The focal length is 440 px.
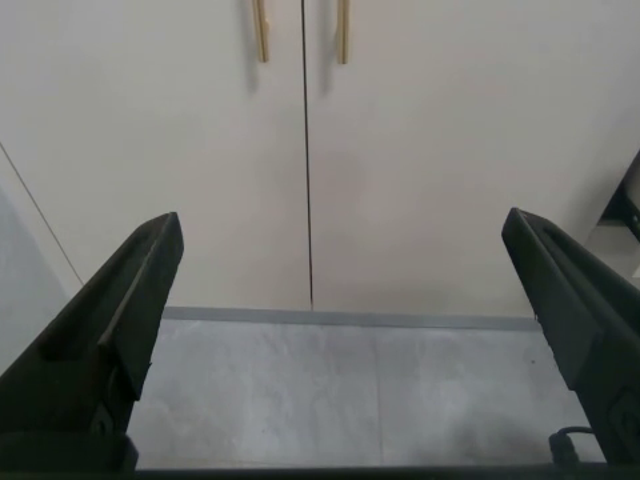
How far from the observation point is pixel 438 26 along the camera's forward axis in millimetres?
440

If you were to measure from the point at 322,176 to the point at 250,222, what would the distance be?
0.134 metres

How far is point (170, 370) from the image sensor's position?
2.708ft

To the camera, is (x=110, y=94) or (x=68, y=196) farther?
(x=68, y=196)

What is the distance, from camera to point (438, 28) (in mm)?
441

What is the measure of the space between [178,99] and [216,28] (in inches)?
3.87

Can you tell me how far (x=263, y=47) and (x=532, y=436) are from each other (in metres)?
0.731

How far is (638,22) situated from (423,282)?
42.7 centimetres

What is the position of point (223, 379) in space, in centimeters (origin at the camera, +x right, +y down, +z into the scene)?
(-18.3, 26.2, 81.2)

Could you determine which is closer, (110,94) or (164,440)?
(110,94)

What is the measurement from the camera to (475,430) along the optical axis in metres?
0.738

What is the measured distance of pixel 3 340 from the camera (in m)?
0.638

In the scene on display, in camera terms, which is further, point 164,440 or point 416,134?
point 164,440

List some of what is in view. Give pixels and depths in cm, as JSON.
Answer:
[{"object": "cabinet doors", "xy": [308, 134], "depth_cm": 53.1}]

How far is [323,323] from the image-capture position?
899 mm

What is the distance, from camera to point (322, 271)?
2.312 feet

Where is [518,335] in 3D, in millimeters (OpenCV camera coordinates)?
(397, 191, 872)

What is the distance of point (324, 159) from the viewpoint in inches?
21.80
